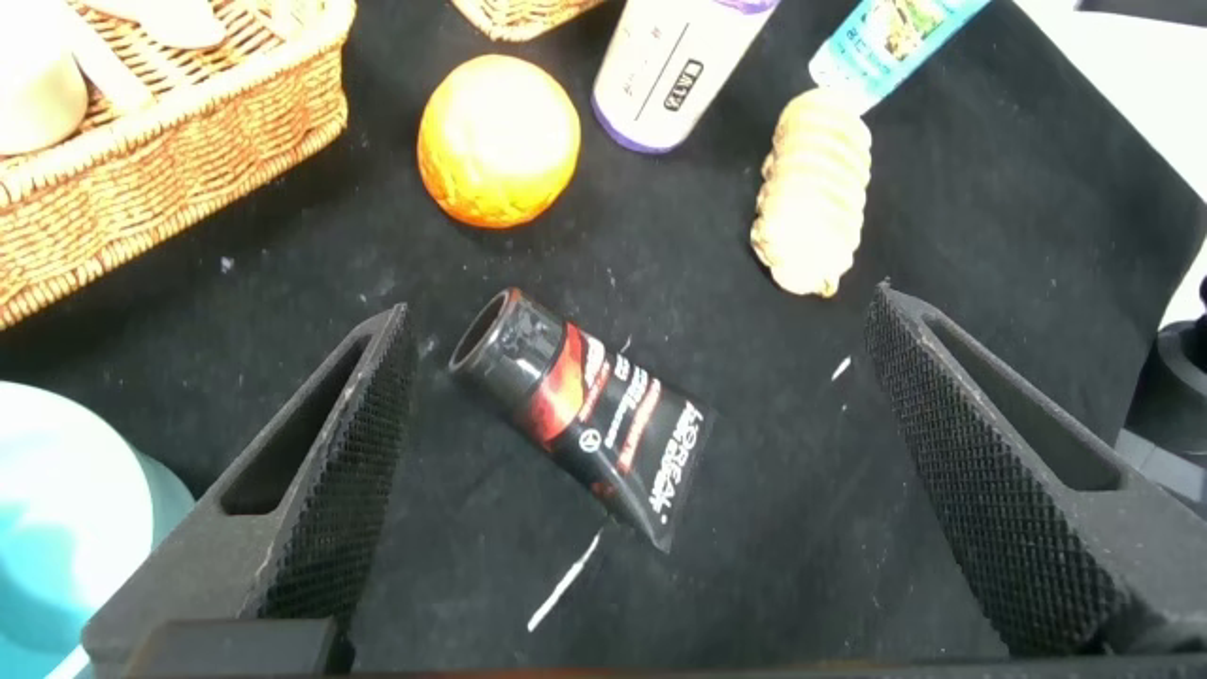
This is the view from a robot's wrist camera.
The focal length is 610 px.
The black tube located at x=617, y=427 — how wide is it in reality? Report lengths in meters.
0.054 m

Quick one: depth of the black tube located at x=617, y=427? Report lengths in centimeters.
26.4 cm

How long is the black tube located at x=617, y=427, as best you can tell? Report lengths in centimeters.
12.7 cm

